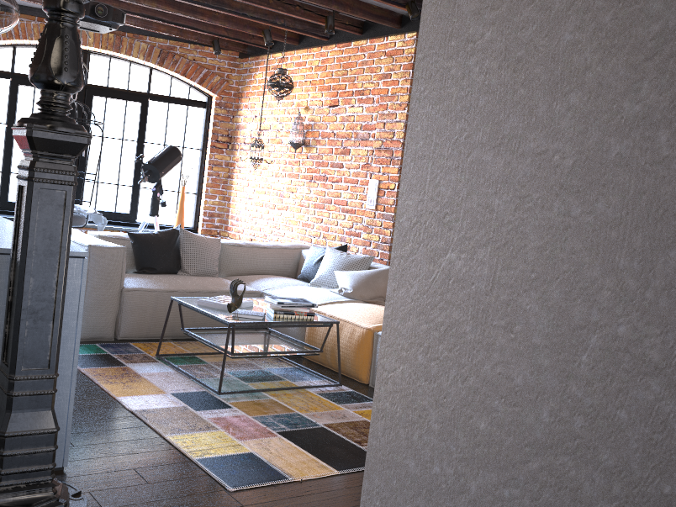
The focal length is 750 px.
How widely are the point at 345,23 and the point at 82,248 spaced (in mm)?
3077

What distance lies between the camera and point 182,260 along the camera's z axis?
5818mm

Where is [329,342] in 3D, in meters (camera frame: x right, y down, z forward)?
(-0.06, 0.59, 4.94)

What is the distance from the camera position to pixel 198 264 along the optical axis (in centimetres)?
583

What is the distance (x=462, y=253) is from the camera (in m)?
0.76

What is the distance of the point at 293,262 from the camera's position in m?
6.67

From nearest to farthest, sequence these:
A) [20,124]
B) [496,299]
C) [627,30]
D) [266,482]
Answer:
[627,30] → [496,299] → [20,124] → [266,482]

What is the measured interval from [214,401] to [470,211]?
133 inches

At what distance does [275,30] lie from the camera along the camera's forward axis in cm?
726

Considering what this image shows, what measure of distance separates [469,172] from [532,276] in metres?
0.13

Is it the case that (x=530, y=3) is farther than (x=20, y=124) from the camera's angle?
No

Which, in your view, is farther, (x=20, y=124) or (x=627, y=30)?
(x=20, y=124)

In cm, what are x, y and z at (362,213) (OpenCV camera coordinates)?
(22, -35, 658)

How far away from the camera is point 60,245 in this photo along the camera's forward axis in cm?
240

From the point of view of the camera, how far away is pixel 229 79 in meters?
8.45

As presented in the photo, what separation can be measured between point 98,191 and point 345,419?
42.9 m

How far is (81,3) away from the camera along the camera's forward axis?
236 cm

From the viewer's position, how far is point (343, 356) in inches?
190

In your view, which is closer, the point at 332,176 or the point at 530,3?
the point at 530,3

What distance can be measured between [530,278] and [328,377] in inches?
158

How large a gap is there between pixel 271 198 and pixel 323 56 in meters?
1.57

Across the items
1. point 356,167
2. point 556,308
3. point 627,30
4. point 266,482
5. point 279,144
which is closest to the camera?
point 627,30

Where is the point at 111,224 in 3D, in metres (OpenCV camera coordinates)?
(-2.57, -0.32, 8.41)
